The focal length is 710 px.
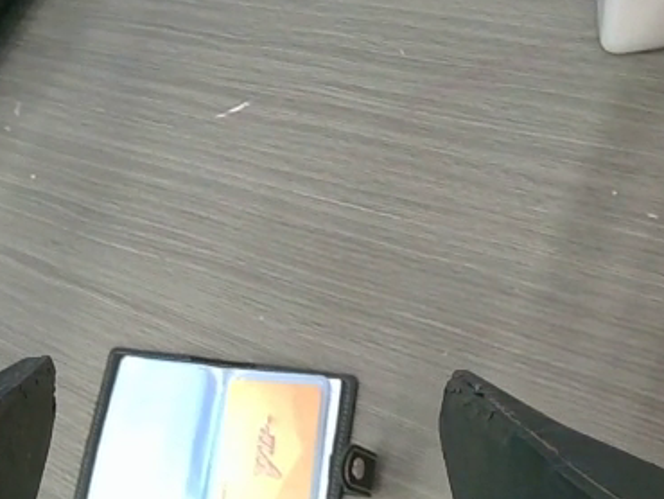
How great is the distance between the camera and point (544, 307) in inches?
14.36

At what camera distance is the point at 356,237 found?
40.7 centimetres

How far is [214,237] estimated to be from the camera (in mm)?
432

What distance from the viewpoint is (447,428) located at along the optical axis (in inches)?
5.67

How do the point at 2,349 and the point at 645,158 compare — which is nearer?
the point at 645,158

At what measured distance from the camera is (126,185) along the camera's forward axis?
466 millimetres

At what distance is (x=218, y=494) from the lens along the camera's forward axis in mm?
365

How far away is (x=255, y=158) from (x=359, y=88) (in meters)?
0.077

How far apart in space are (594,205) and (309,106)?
0.178 meters

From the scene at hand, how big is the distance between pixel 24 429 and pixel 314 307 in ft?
0.911

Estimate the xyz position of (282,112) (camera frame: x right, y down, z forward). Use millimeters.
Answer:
(-32, -87, 453)

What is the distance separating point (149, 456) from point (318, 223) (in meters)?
0.166

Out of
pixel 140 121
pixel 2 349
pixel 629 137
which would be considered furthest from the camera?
pixel 140 121

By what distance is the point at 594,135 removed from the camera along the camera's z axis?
1.284 feet

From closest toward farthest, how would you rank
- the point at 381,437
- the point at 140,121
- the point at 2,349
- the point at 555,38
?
the point at 381,437
the point at 555,38
the point at 2,349
the point at 140,121

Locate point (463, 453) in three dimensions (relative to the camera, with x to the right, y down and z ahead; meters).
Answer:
(0.024, 0.038, 0.132)

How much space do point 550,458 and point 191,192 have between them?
37.8 cm

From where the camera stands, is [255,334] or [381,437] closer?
[381,437]

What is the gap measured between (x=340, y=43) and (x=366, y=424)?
24.1 centimetres

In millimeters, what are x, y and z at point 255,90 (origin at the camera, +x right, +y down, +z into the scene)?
(-51, -103, 465)

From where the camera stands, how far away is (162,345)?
1.360 feet

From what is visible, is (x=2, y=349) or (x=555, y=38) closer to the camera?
(x=555, y=38)

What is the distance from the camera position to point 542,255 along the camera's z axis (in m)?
0.375
